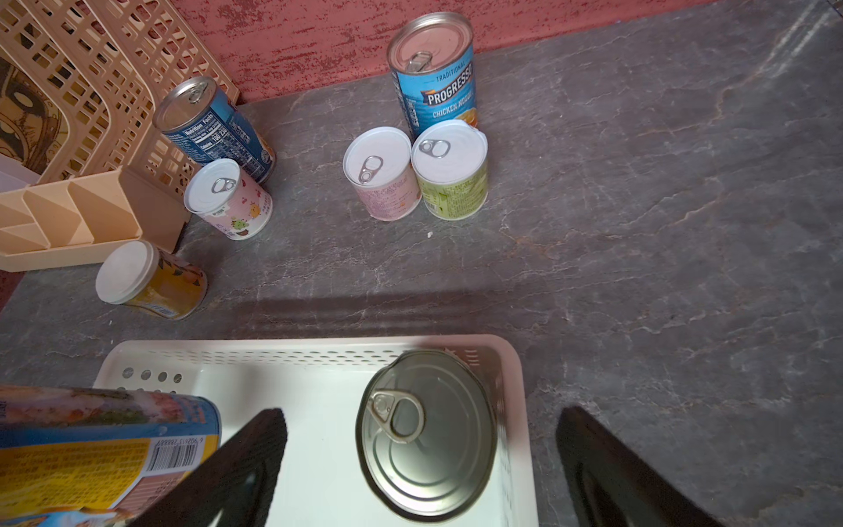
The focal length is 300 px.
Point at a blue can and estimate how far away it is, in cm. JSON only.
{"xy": [197, 117], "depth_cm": 33.2}
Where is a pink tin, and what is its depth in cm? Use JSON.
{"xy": [224, 196], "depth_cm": 34.2}
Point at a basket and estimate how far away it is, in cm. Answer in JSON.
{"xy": [308, 377], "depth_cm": 29.0}
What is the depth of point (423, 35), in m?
0.299
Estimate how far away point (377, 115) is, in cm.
43.1
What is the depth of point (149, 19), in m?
0.400
